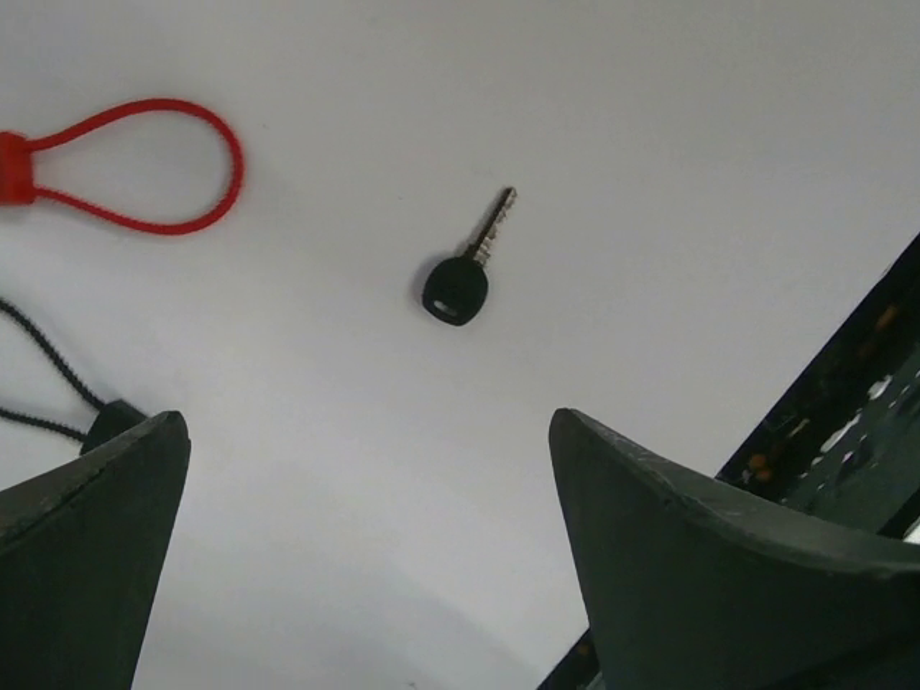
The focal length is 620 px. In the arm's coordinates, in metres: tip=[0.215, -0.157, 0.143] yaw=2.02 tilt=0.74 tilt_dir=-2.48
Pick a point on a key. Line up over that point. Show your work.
Key: pixel (456, 286)
Spot straight below the gripper: (429, 336)
Error right in the picture ≈ 0.012 m
Error up in the picture ≈ 0.023 m
Picture right, in the arm's axes = (cos(yaw), sin(yaw)) = (cos(2.02), sin(2.02)) = (-0.434, 0.901)
Picture up, in the arm's axes = (-sin(yaw), cos(yaw)) = (-0.901, -0.434)
Move = error right × picture right + error up × picture up = 0.012 × (-0.434, 0.901) + 0.023 × (-0.901, -0.434) = (-0.026, 0.001) m
Goal = tip + move = (0.215, -0.157) + (-0.026, 0.001) = (0.189, -0.156) m
Distance to move = √((-0.026)² + 0.001²) = 0.026 m
Lined up before the move (within 0.02 m)? 0.026 ≥ 0.02, so no
